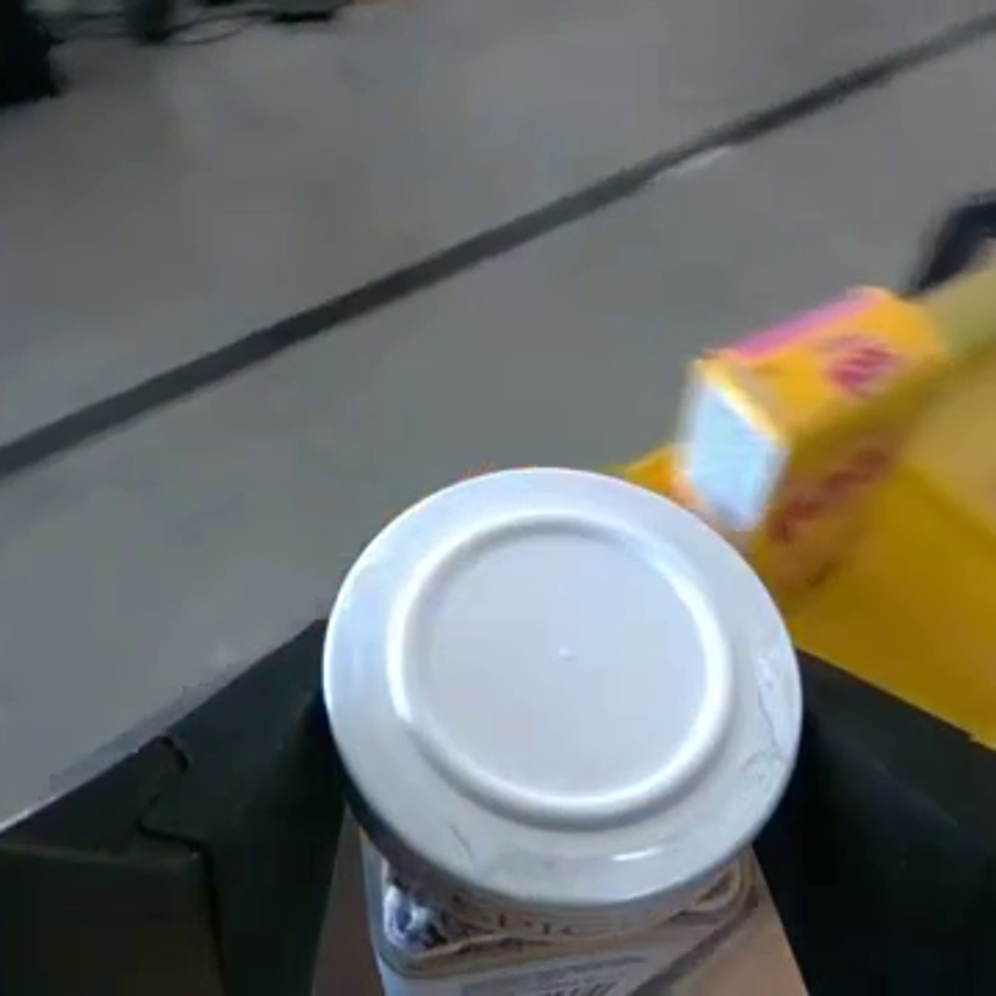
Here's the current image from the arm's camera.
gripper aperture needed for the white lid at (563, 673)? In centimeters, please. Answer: 4
